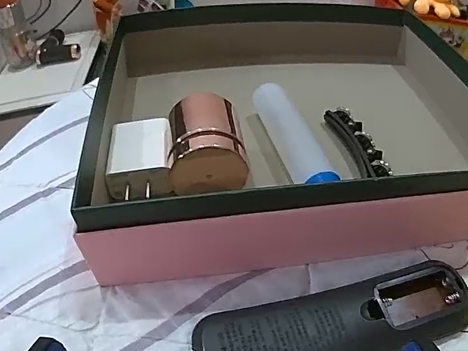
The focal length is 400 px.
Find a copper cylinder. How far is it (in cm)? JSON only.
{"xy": [208, 149], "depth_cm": 20.8}
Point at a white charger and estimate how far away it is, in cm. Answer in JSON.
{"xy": [136, 158], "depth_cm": 23.4}
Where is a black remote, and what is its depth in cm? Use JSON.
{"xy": [331, 331], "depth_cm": 17.9}
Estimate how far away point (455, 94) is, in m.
0.281
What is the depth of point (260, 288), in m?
0.206
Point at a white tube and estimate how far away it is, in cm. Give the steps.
Location: (292, 139)
Edge pixels: (275, 147), (309, 127)
Size in the image = sqrt((309 - 275)^2 + (147 - 127)^2) = 39 px
Real size ≈ 2.6 cm
Depth = focal length * real size / size in the image = 400 * 2.6 / 39 = 26.7 cm
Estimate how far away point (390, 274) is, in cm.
20.1
